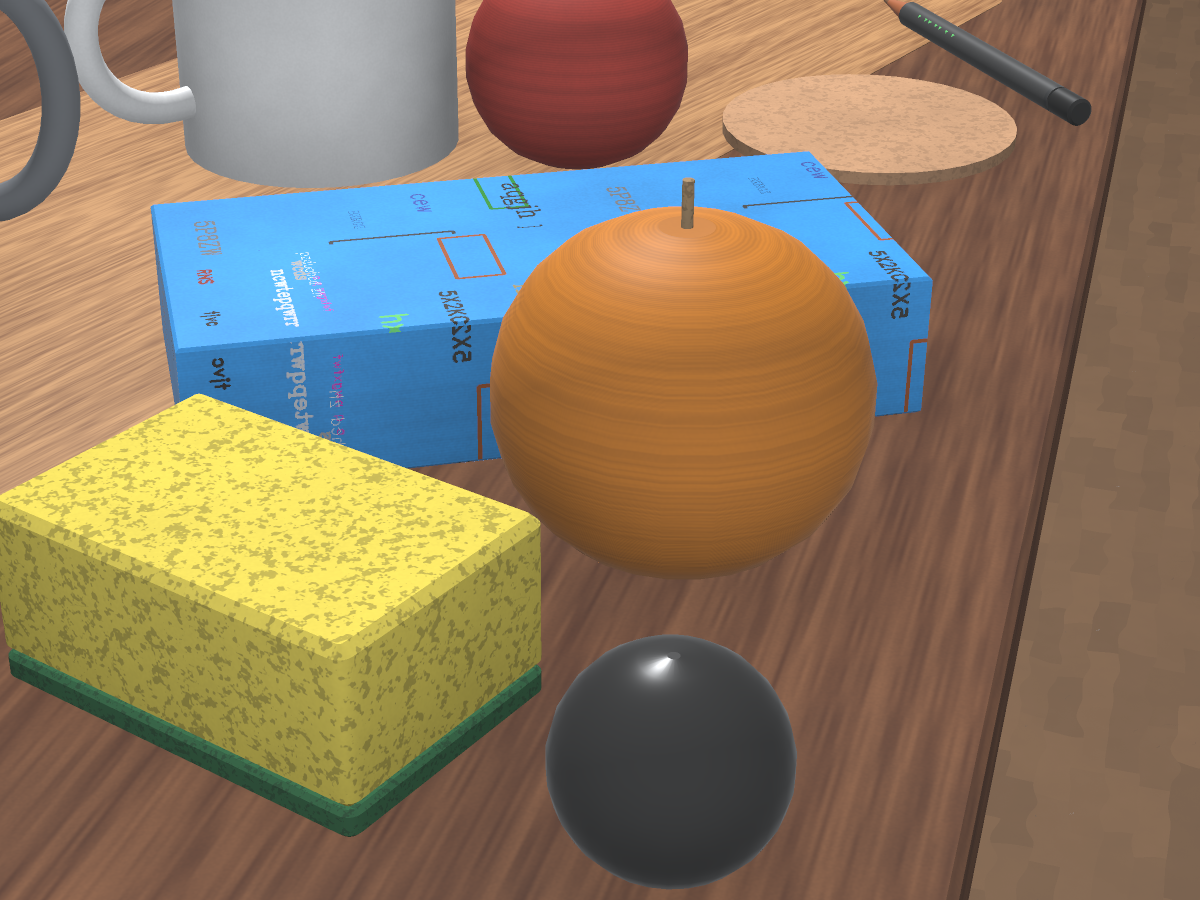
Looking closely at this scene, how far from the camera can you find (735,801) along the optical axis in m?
0.342

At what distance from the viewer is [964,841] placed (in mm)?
377

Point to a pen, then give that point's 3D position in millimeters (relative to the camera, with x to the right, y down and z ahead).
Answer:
(993, 62), at (138, -136, 743)

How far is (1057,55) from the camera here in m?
0.775

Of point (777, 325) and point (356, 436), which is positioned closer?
point (777, 325)

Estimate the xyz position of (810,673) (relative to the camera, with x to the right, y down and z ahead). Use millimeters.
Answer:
(42, 45, 422)

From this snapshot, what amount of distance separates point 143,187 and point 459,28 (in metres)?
0.188

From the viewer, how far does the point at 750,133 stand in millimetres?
686

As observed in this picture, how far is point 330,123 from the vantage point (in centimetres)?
64.2

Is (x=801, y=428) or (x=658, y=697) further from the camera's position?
(x=801, y=428)

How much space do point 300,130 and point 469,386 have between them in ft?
0.610

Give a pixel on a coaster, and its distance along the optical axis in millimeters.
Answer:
[873, 127], 692 millimeters

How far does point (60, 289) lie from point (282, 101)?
0.098 metres

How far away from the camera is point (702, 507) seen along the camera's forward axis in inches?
16.32

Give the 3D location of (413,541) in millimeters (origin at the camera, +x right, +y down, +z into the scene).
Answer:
(-34, 17, 387)

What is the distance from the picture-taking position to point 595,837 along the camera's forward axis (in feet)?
1.138

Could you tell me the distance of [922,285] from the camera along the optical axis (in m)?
0.504

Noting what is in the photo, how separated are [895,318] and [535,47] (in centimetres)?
17.5

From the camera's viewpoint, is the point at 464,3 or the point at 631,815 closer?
the point at 631,815
